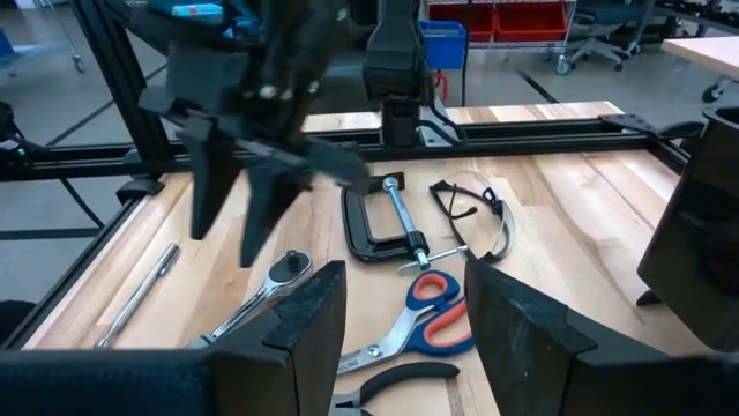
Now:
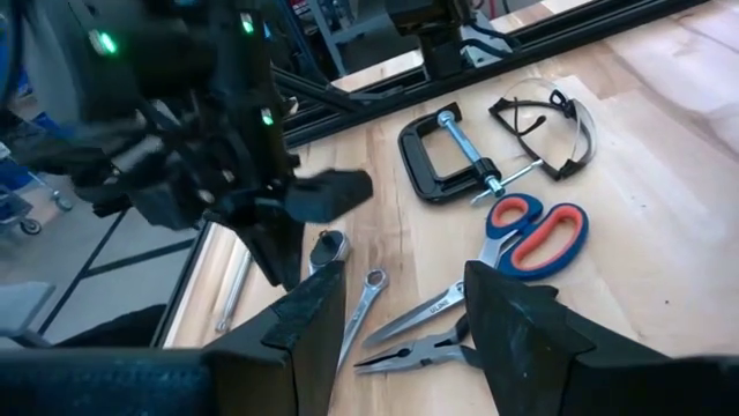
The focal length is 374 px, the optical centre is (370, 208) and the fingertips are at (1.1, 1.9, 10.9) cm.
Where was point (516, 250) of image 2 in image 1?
[430, 324]
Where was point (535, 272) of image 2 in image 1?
[442, 349]
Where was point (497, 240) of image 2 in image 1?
[414, 311]
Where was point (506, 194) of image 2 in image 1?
[430, 269]
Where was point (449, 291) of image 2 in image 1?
[360, 352]
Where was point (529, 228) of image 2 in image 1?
[444, 306]
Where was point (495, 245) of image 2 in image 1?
[412, 316]
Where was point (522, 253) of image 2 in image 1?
[434, 328]
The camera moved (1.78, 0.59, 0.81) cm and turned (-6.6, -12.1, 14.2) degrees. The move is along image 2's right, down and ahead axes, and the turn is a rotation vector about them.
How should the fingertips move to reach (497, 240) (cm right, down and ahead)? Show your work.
Same point in image 1: (414, 311)
Lens distortion: small
With the camera's turn undone = (414, 311) rotated by (6.6, 12.1, -14.2) degrees = (515, 246)
Disparity in x = 515 - 497 = 18 px
Pixels from centre = 515 - 370 = 145 px
Depth = (focal length * move right - pixels from centre * move ahead) / disparity = (374 * 1.78 - 145 * 0.81) / 18 = (665.72 - 117.45) / 18 = 548.27 / 18 = 30.5 cm
Right of the camera = (x - centre x) * depth / focal length = (497 - 370) * 30.5 / 374 = 10.4 cm
Down from the camera = (y - centre y) * depth / focal length = (240 - 208) * 30.5 / 374 = 2.6 cm
From the fingertips = (right, down, depth) - fingertips = (10.4, 2.6, 30.5) - (1.1, 1.9, 10.9) = (9.3, 0.7, 19.6) cm
If I closed now, would that point be between the fingertips? no
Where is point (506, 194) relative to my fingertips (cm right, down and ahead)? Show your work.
Same point in image 1: (430, 269)
Lens distortion: small
With the camera's turn undone = (430, 269) rotated by (6.6, 12.1, -14.2) degrees = (522, 201)
Disparity in x = 522 - 506 = 16 px
Pixels from centre = 522 - 370 = 152 px
Depth = (focal length * move right - pixels from centre * move ahead) / disparity = (374 * 1.78 - 152 * 0.81) / 16 = (665.72 - 123.12) / 16 = 542.6 / 16 = 33.9 cm
Right of the camera = (x - centre x) * depth / focal length = (506 - 370) * 33.9 / 374 = 12.3 cm
Down from the camera = (y - centre y) * depth / focal length = (194 - 208) * 33.9 / 374 = -1.3 cm
From the fingertips = (right, down, depth) - fingertips = (12.3, -1.3, 33.9) - (1.1, 1.9, 10.9) = (11.2, -3.2, 23.0) cm
If I closed now, would that point be between the fingertips? no
